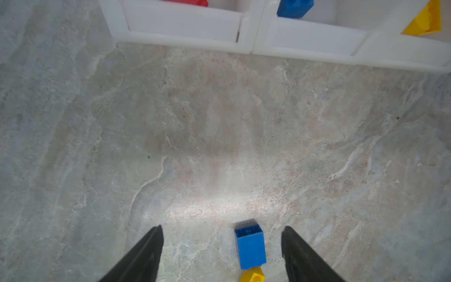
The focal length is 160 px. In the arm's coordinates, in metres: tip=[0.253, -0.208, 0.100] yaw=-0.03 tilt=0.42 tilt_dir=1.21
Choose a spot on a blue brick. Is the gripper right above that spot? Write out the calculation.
Blue brick: at (248, 235)
Spot straight below the gripper: (208, 185)
Gap right in the picture ~ 0.044 m
Gap up in the picture ~ -0.053 m
Picture right, in the arm's axes = (cos(yaw), sin(yaw)) = (cos(-0.03), sin(-0.03)) = (1.000, -0.030)
Picture up, in the arm's axes = (-sin(yaw), cos(yaw)) = (0.030, 1.000)
Move = gap right * picture right + gap up * picture up = 0.044 * (1.000, -0.030) + (-0.053) * (0.030, 1.000) = (0.042, -0.054) m
Target = tip + move = (0.253, -0.208) + (0.042, -0.054) = (0.295, -0.262) m
Length of the move = sqrt(0.042**2 + (-0.054)**2) = 0.068 m
Lined up (within 0.02 m)? 0.068 >= 0.02, so no
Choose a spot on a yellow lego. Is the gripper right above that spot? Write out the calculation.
Yellow lego: at (254, 271)
Spot straight below the gripper: (208, 185)
Gap right in the picture ~ 0.052 m
Gap up in the picture ~ -0.095 m
Picture right, in the arm's axes = (cos(yaw), sin(yaw)) = (cos(-0.03), sin(-0.03)) = (1.000, -0.030)
Picture up, in the arm's axes = (-sin(yaw), cos(yaw)) = (0.030, 1.000)
Move = gap right * picture right + gap up * picture up = 0.052 * (1.000, -0.030) + (-0.095) * (0.030, 1.000) = (0.049, -0.097) m
Target = tip + move = (0.253, -0.208) + (0.049, -0.097) = (0.302, -0.305) m
Length of the move = sqrt(0.049**2 + (-0.097)**2) = 0.109 m
Lined up (within 0.02 m)? 0.109 >= 0.02, so no
